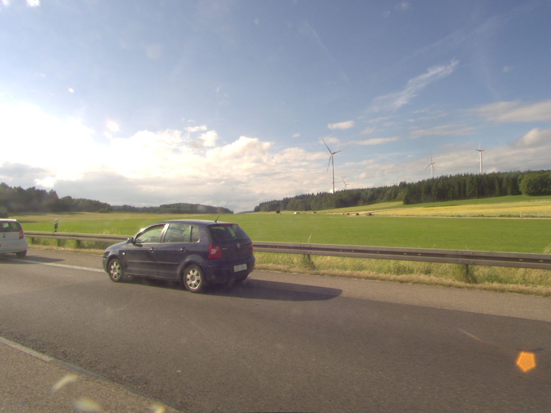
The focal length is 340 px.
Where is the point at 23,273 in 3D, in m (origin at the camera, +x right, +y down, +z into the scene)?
(-6.75, 1.74, 9.11)

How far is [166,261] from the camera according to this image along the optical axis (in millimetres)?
7098

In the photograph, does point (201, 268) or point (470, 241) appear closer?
point (201, 268)

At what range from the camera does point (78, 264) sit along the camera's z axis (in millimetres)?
11012

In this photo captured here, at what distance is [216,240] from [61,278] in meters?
4.55

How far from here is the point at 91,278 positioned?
27.7 feet

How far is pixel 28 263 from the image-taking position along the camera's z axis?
11.1 m

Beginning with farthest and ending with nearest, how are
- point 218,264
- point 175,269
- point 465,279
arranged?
point 465,279 → point 175,269 → point 218,264

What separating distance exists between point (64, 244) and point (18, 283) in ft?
34.8

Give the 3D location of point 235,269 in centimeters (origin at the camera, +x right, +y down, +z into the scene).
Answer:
(-80, 122, 671)

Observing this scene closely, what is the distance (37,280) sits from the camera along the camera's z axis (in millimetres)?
8137

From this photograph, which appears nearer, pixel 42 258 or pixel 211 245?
pixel 211 245

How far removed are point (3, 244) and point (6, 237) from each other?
258mm

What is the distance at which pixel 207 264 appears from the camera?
6.63m

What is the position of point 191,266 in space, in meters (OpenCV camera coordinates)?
(-1.75, 1.21, 7.02)

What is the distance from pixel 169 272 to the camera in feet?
23.2

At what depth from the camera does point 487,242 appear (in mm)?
34755

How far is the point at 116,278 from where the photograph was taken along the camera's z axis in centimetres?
794

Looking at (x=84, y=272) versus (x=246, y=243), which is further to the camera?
(x=84, y=272)

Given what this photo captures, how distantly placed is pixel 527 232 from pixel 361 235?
22349 mm

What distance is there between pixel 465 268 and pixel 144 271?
23.6 feet

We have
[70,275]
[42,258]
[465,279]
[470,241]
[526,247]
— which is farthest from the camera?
[470,241]

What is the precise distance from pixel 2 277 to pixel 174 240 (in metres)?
4.78
